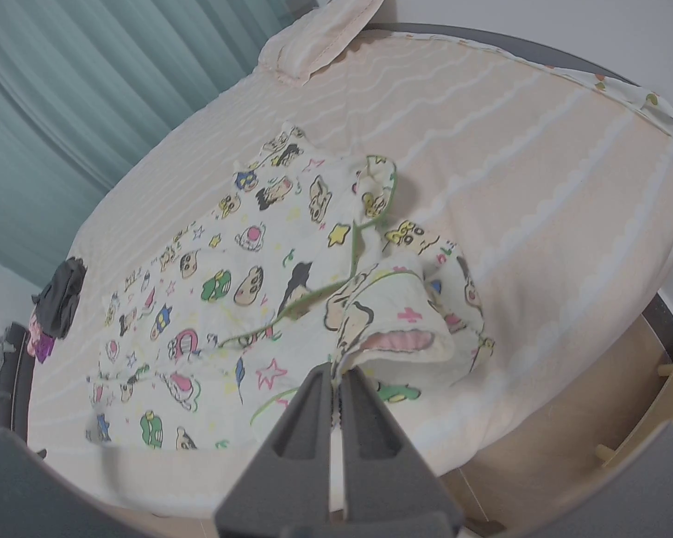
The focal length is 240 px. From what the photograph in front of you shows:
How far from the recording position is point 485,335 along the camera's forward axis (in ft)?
0.511

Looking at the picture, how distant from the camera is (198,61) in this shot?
0.939m

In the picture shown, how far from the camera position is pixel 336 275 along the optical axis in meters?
0.188

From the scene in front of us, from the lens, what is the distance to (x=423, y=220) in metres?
0.220

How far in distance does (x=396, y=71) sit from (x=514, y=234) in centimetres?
40.8

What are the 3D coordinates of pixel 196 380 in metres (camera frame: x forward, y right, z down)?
(0.212, -0.140, 0.116)

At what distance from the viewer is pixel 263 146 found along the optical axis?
14.92 inches

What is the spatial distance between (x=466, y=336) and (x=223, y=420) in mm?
208

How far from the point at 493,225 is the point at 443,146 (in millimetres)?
120

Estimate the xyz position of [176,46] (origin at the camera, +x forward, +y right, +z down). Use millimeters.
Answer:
(818, -889, -1204)

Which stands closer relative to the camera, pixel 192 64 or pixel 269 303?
pixel 269 303

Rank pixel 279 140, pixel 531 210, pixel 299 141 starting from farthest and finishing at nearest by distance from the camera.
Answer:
pixel 279 140, pixel 299 141, pixel 531 210

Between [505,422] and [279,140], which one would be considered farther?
[279,140]

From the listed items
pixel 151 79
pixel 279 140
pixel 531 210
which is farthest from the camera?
pixel 151 79

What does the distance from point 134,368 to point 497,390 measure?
1.428 ft

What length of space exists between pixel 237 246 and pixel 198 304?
0.091 meters

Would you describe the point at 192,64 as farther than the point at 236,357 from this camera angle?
Yes

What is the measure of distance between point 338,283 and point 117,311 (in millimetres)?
460

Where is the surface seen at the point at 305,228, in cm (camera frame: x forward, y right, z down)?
(24.5, -3.2, -4.2)

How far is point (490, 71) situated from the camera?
0.282 metres

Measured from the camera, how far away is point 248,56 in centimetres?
104.5

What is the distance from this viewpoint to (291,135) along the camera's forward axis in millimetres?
356

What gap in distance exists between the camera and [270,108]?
0.503 meters
